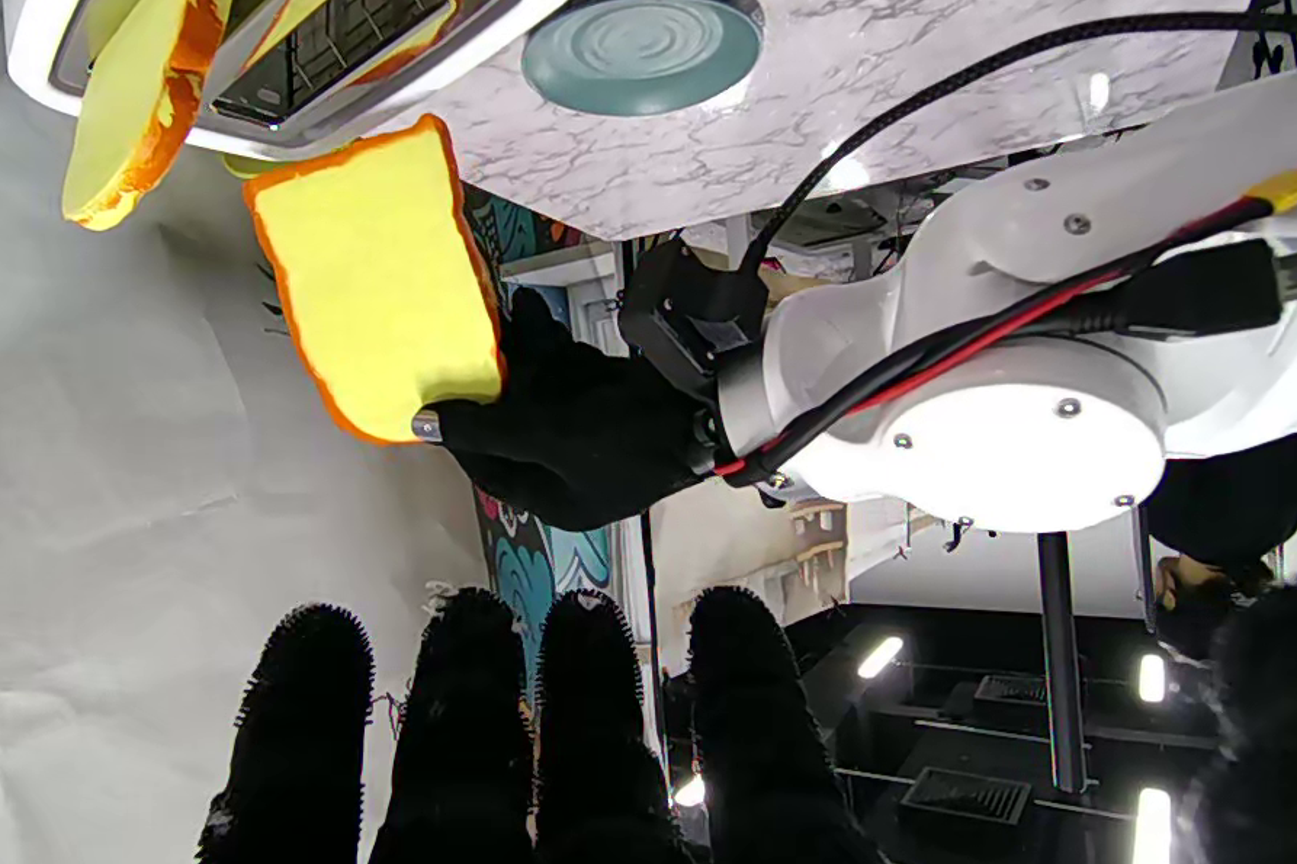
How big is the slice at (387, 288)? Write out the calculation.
Actual span ~ 11.6 cm
Edges: (341, 150), (425, 403)
Apparent span = sqrt((425 - 341)**2 + (403 - 150)**2) = 267 px
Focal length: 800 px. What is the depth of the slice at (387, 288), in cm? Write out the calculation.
Depth = focal length * actual span / apparent span = 800 * 11.6 / 267 = 34.8 cm
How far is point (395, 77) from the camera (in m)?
0.32
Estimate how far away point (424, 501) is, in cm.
108.0
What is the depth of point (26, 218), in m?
0.78
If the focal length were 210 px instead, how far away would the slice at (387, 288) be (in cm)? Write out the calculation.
Depth = focal length * actual span / apparent span = 210 * 11.6 / 267 = 9.1 cm
